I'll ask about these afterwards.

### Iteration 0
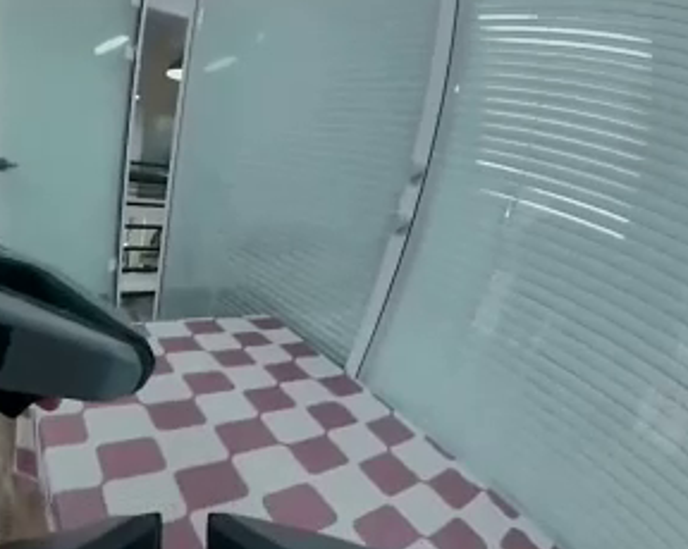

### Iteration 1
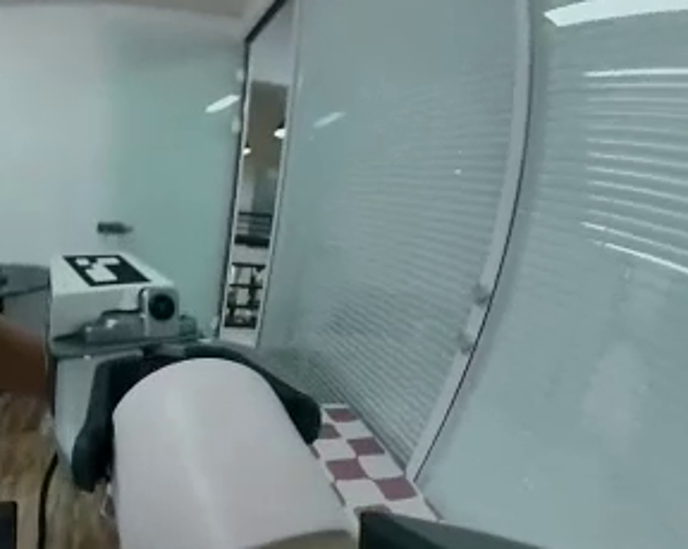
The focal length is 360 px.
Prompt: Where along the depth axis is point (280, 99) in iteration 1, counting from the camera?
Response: Point (280, 99) in iteration 1 sits about 275.3 centimeters away.

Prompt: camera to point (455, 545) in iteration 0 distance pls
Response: The camera is 43.1 centimeters from point (455, 545) in iteration 0.

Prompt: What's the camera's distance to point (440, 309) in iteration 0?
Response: 71.2 centimeters, roughly.

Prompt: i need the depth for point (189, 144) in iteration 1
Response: Maybe 245.7 centimeters.

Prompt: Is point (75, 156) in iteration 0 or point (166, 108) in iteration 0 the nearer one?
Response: Should be point (75, 156) in iteration 0.

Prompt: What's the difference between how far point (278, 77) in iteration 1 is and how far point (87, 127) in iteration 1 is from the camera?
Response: 67.5 centimeters behind.

